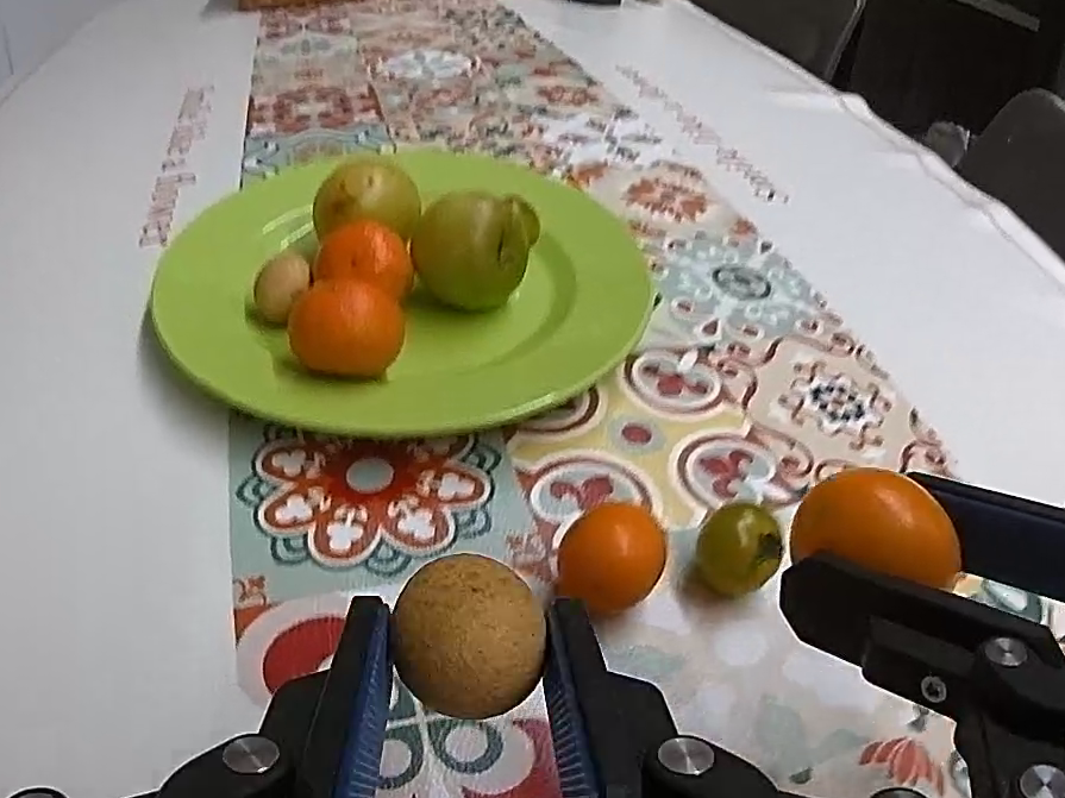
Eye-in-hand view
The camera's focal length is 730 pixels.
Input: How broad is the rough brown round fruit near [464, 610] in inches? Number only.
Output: 0.9
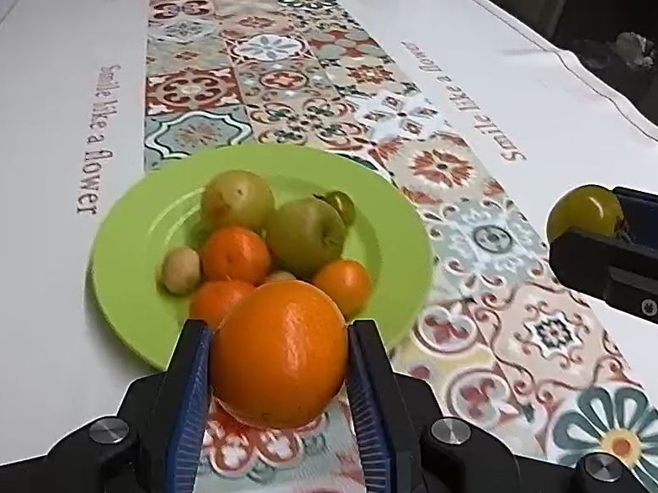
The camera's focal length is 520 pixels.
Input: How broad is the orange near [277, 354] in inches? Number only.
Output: 1.2
